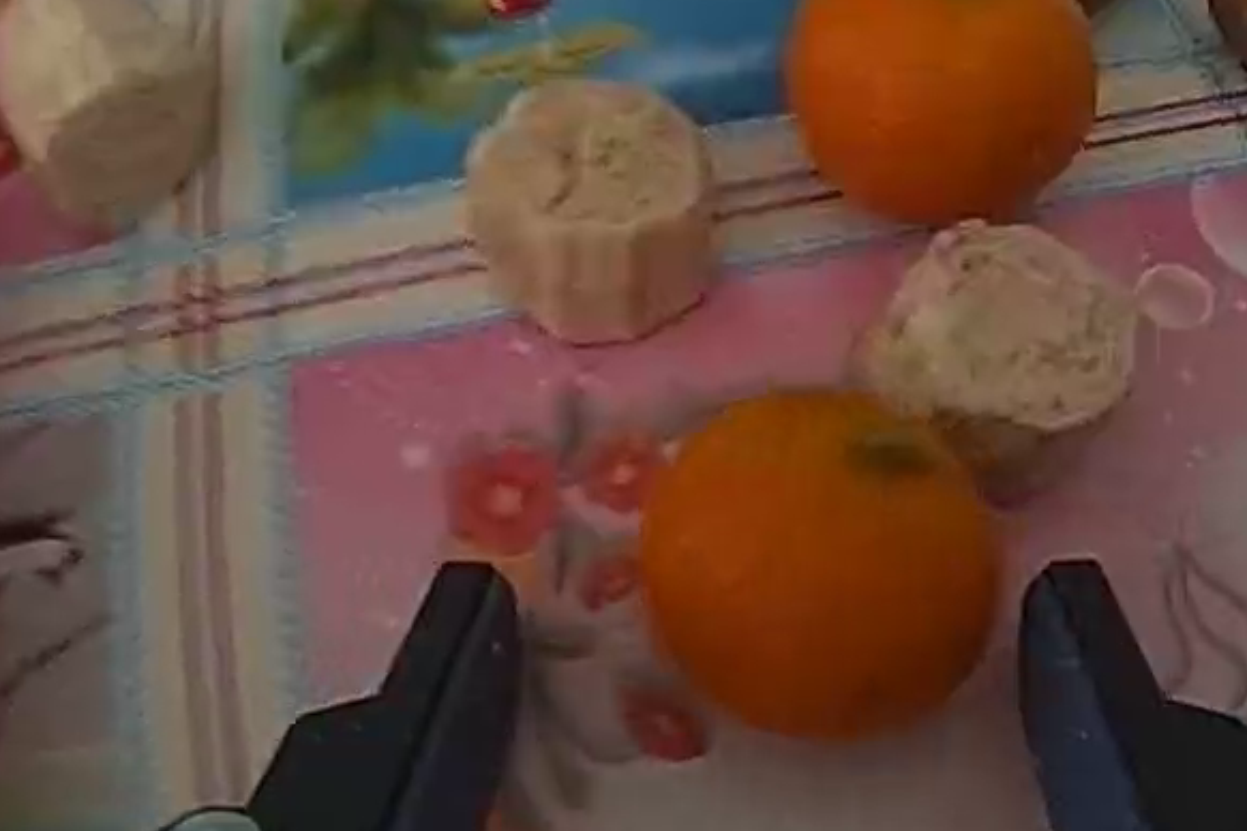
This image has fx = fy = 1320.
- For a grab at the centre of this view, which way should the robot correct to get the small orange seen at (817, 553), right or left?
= right
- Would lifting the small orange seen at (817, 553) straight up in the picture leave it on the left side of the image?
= no
